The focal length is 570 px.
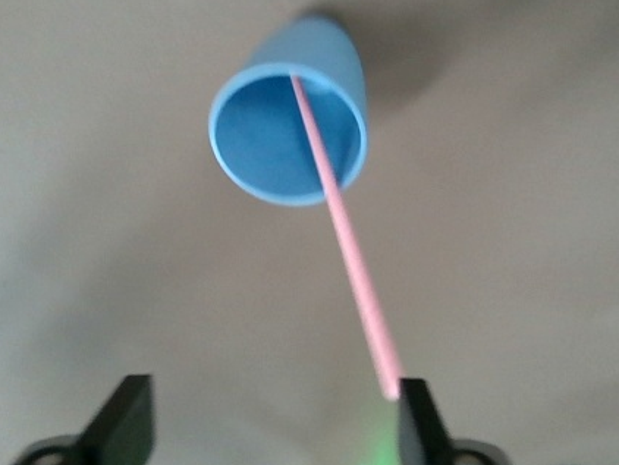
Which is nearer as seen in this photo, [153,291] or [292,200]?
[292,200]

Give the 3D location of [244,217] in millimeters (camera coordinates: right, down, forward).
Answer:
(-52, -12, 454)

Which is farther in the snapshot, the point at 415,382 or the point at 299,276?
the point at 299,276

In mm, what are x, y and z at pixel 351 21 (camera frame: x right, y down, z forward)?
(26, -130, 341)

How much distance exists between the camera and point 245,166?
0.30 metres

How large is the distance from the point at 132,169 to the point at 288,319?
0.20 metres

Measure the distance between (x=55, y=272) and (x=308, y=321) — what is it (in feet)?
0.78

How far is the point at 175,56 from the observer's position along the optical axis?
371mm

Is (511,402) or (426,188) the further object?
(511,402)

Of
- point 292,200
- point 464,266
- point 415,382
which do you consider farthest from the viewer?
point 464,266

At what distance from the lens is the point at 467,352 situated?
1.722 feet

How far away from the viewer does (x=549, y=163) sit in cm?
38.6

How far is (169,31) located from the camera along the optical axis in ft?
1.18

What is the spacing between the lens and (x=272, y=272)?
49.0 centimetres

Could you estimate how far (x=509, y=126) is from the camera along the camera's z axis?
1.222 feet

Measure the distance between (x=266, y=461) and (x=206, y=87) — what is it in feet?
1.61

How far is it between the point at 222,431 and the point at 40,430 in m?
0.24

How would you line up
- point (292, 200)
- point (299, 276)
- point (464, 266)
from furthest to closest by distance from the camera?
point (299, 276), point (464, 266), point (292, 200)

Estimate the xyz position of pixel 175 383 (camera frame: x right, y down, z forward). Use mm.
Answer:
(-143, 160, 617)

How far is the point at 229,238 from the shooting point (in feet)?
1.54

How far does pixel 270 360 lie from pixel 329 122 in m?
0.30

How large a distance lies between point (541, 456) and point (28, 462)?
62.1 cm

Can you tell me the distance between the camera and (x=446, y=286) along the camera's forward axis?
0.47 meters
